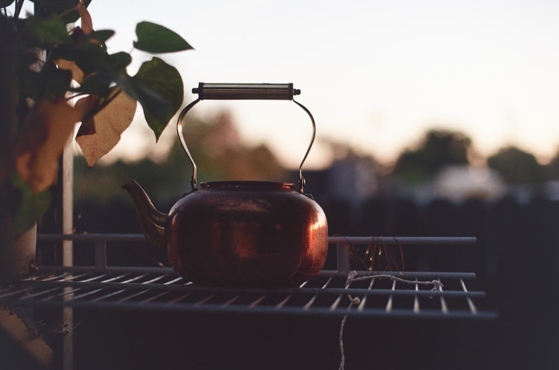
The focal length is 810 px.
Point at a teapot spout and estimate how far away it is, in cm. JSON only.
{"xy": [147, 215], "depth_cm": 97.7}
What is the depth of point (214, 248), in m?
0.867
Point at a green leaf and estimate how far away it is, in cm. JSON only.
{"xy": [158, 92], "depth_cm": 93.6}
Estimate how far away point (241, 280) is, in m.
0.868
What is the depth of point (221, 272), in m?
0.868
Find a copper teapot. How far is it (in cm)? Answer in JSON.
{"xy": [240, 218], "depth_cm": 86.9}
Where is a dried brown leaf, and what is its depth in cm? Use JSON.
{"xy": [44, 142], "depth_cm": 78.4}
